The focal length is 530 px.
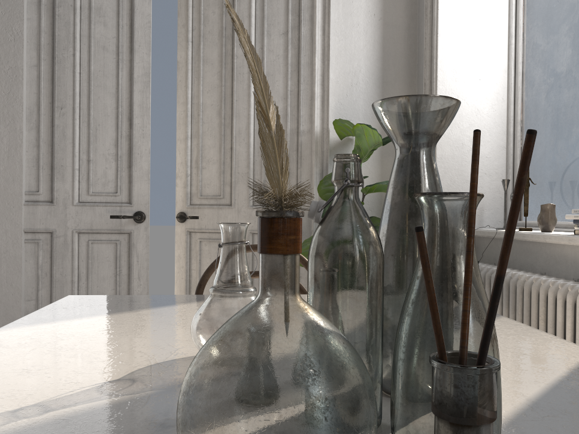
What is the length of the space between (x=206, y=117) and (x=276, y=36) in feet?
2.47

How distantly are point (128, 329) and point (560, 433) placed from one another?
2.59 ft

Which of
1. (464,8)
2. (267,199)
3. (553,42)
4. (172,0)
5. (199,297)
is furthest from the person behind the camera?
(172,0)

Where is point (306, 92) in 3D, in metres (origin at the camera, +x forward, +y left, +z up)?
(3.60, -0.12, 0.84)

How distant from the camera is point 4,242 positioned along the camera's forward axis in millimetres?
3393

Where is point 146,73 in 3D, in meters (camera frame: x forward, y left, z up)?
(3.49, 0.94, 0.94)

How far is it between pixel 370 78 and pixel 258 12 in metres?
0.92

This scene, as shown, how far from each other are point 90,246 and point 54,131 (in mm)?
772

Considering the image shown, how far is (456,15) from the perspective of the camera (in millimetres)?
3291

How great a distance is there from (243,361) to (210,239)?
138 inches

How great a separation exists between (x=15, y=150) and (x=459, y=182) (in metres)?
2.81

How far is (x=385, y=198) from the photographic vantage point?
0.70 meters

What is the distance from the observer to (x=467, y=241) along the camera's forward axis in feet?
0.94

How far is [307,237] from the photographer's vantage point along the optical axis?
11.8 ft

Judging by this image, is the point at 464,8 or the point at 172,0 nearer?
the point at 464,8

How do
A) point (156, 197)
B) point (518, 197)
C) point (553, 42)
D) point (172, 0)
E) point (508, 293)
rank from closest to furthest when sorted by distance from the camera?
point (518, 197) < point (508, 293) < point (553, 42) < point (172, 0) < point (156, 197)

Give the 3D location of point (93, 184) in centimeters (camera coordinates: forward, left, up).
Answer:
(348, 128, 21)

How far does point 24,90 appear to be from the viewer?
3.42 meters

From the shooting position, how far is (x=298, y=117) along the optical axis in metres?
3.64

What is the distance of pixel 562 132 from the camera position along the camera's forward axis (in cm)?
283

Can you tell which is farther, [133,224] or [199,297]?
[133,224]

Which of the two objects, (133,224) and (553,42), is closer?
(553,42)

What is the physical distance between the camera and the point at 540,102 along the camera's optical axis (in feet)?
9.97
